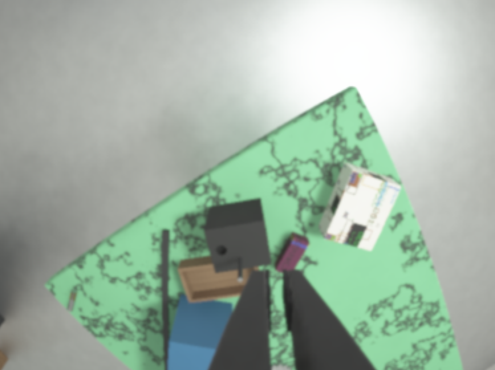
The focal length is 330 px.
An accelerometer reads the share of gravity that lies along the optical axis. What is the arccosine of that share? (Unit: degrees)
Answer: 19 deg.
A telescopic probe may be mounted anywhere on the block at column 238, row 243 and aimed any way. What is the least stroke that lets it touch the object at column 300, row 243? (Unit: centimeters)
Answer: 2.5 cm.
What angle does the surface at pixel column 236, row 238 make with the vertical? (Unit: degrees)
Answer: 90 deg.
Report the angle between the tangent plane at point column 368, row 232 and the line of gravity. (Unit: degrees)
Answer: 90 deg.
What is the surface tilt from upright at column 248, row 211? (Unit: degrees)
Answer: 0 deg.
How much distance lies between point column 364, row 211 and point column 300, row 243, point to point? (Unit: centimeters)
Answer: 8.8 cm.
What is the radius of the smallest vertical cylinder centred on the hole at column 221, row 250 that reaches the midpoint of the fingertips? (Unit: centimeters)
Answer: 8.3 cm.
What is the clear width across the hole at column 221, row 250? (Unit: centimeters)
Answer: 1.2 cm.
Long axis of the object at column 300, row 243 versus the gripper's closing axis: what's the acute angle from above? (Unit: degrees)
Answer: 65 deg.
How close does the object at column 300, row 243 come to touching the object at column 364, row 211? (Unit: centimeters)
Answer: 1.9 cm.
